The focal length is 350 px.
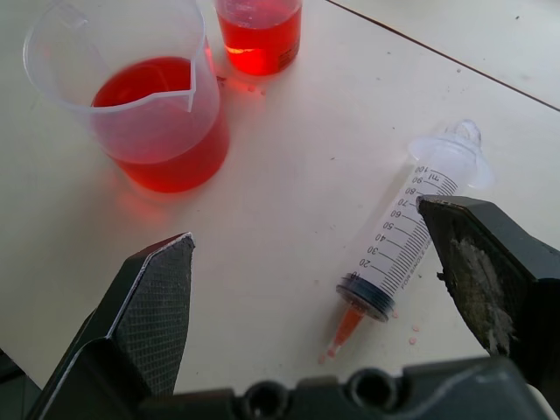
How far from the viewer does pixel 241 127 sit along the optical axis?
266 millimetres

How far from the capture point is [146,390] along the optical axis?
65 mm

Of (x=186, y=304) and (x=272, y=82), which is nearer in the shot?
(x=186, y=304)

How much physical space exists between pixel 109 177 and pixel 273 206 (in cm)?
11.8

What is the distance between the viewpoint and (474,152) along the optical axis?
0.260 metres

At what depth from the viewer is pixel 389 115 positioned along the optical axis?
0.274 metres

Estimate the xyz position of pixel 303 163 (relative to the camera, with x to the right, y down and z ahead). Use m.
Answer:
(0.020, -0.034, 0.256)

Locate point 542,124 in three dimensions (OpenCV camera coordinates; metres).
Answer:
(0.213, -0.068, 0.276)

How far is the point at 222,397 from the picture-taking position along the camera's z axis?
53 mm

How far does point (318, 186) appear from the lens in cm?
24.9

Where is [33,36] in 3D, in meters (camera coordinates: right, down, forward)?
(-0.125, -0.089, 0.177)

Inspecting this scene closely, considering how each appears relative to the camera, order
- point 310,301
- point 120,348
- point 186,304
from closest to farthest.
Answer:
point 120,348 < point 186,304 < point 310,301

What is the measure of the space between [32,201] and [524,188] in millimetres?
351

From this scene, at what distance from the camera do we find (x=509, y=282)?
0.063 meters

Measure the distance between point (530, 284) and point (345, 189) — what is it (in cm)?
19.3

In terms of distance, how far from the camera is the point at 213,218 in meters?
0.237

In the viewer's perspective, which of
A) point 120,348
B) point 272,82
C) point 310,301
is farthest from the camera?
point 272,82

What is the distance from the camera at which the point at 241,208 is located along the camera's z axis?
239 millimetres

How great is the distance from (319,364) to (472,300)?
5.76 inches

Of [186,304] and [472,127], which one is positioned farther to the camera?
[472,127]

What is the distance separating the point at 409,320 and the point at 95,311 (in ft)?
0.644

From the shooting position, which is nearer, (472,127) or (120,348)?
(120,348)

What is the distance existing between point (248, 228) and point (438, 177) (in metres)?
0.134
